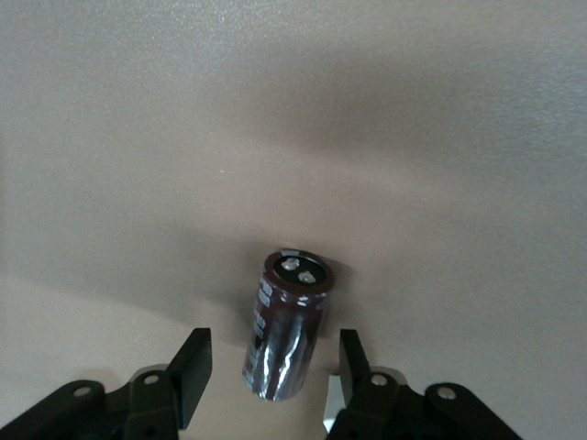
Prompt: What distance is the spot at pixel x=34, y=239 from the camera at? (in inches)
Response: ~6.7 in.

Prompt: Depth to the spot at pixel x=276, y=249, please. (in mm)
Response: ~156 mm.

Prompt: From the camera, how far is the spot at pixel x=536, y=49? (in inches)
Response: ~4.4 in.

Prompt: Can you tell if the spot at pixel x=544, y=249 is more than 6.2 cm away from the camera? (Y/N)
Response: Y.

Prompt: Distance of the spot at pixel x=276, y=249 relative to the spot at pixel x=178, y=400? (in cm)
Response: ~6.8 cm.

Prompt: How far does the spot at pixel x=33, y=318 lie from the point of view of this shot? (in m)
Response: ~0.193 m.

